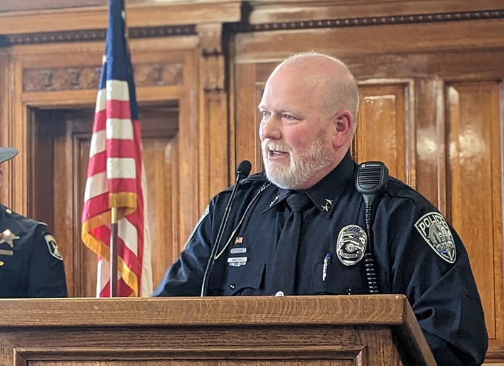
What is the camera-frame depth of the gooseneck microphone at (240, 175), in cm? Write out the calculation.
Edges: (249, 160), (199, 295)
Physical span across the line of sight ≈ 24.5 cm
Span in pixels = √((249 - 199)² + (295 - 160)²) = 144 px
Focal length ≈ 1840 px
Distance from the camera = focal length · physical span / span in pixels = 1840 · 24.5 / 144 = 313.1 cm
